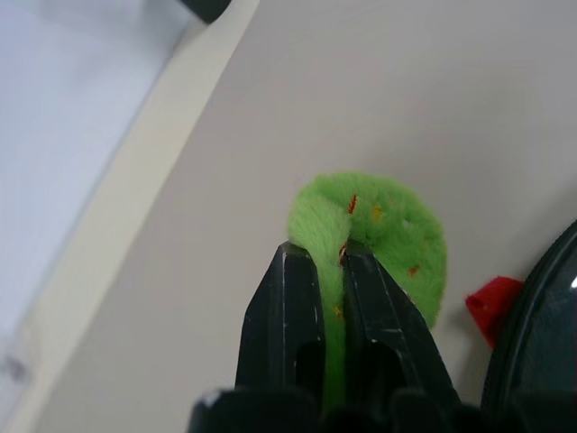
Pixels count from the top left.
Depth check: is pixel (x=521, y=226) in front of the fuzzy green pompom at (x=374, y=240) from the camera's point of view? Return a boolean.
false
Ranking pixel (x=181, y=147) and pixel (x=132, y=102) by distance from the camera, which comes out farther?
pixel (x=132, y=102)
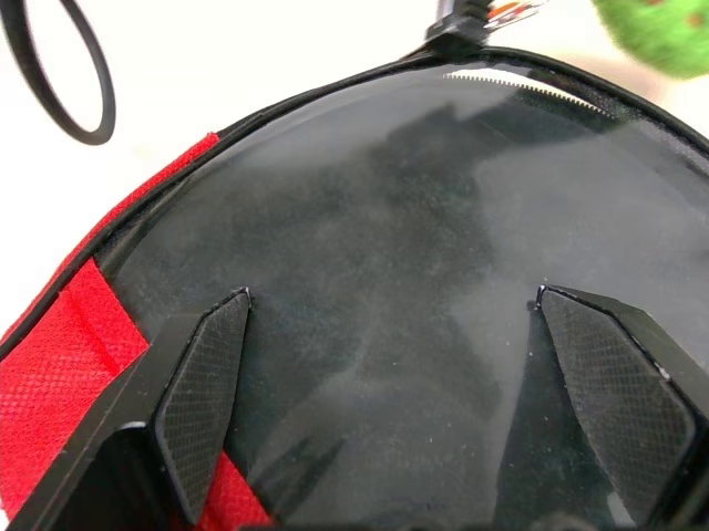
Depth check: is pixel (x=617, y=451) in front of pixel (x=413, y=160) from the camera's point of view? Return a boolean.
true
Ranking pixel (x=699, y=377) and pixel (x=401, y=498) by distance from the camera, which comes out farther?
pixel (x=401, y=498)
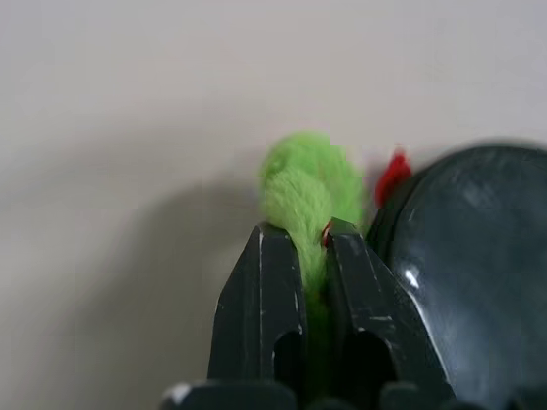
Depth check: is pixel (x=277, y=285) in front of the fuzzy green tuft at (x=309, y=181) from the camera's point of view? Return a boolean.
true
Ranking pixel (x=500, y=347) and pixel (x=294, y=206) by distance from the camera, which comes out farther?
pixel (x=500, y=347)
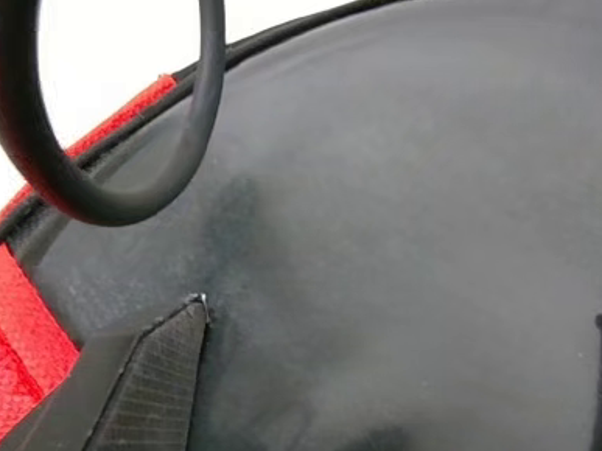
Depth check: is pixel (x=347, y=251) in front of pixel (x=308, y=67) from the camera's point of view? Return a boolean.
true
Ranking pixel (x=344, y=115) and pixel (x=473, y=290) by distance from the camera, which comes out farther?
pixel (x=344, y=115)
